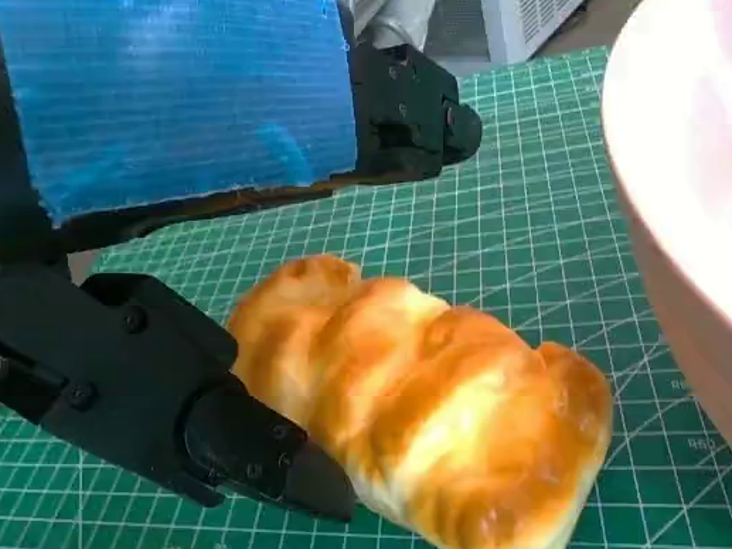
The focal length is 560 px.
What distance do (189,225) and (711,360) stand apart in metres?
0.26

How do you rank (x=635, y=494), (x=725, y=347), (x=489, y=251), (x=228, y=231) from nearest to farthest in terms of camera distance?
1. (x=725, y=347)
2. (x=635, y=494)
3. (x=489, y=251)
4. (x=228, y=231)

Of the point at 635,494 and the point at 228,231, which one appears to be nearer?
the point at 635,494

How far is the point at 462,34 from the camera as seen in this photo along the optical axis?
1489mm

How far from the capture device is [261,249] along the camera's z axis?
260 mm

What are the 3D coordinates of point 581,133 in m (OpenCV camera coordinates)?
(0.097, -0.064, 0.251)

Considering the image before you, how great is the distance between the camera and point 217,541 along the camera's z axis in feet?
0.55

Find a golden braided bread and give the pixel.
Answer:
(426, 415)

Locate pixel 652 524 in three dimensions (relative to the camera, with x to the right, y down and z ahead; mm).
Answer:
(70, 62, 138)

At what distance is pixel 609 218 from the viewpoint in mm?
212

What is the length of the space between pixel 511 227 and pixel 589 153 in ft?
0.18

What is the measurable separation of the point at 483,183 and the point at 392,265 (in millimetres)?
58

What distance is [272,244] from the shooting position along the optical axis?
0.26 m

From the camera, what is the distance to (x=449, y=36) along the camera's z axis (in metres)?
1.51

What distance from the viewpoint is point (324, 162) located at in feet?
0.25

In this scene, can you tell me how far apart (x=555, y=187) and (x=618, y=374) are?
9.2 cm

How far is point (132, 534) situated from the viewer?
0.580 feet

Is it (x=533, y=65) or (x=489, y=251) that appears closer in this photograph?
(x=489, y=251)
